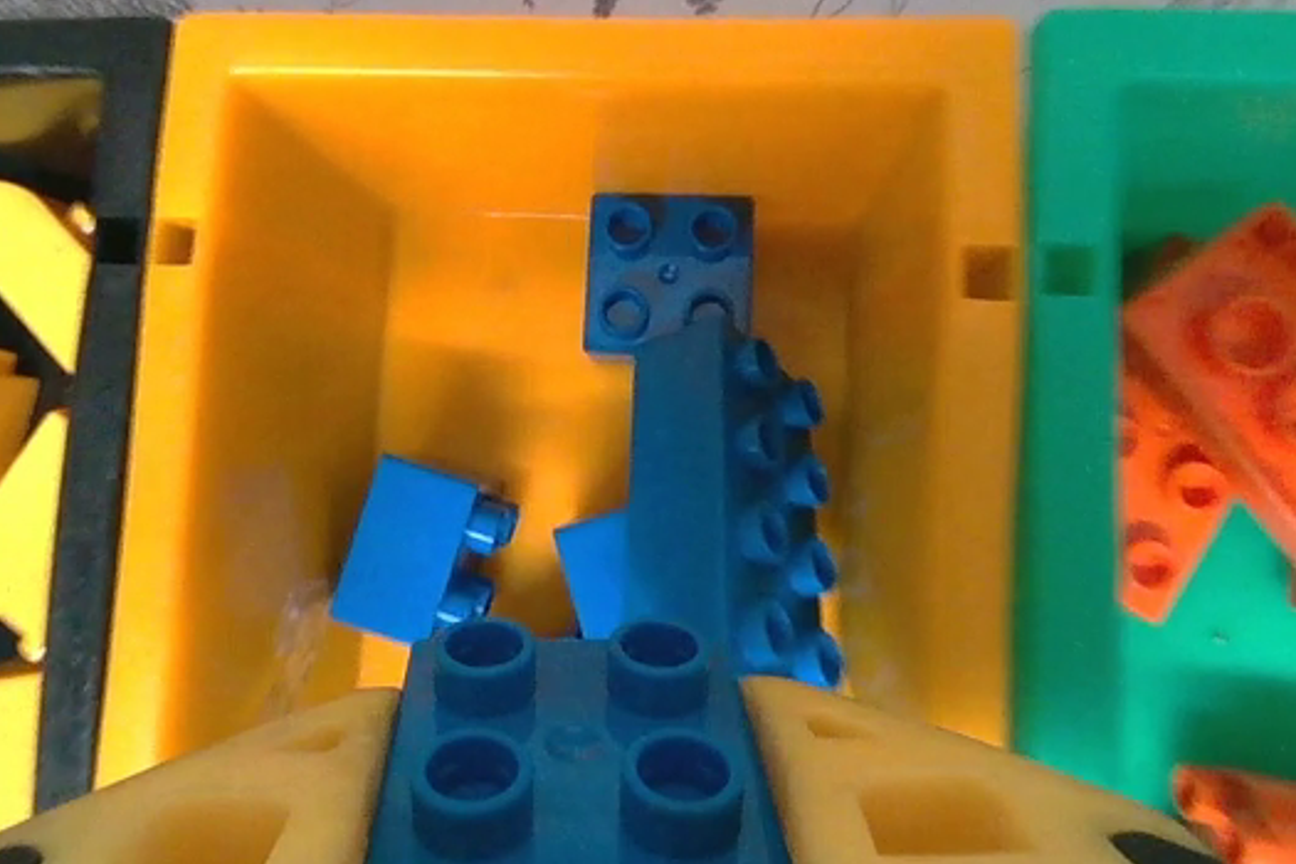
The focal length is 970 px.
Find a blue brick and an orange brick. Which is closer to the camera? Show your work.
Blue brick: at (576, 803), depth: about 7.4 cm
Orange brick: at (1237, 327), depth: about 15.5 cm
Comparison: 7.4 < 15.5
Answer: blue brick
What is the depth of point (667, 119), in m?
0.144
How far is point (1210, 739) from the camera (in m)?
0.182
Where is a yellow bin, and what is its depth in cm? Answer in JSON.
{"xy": [378, 181], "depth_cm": 18.6}
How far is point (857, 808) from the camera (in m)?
0.068
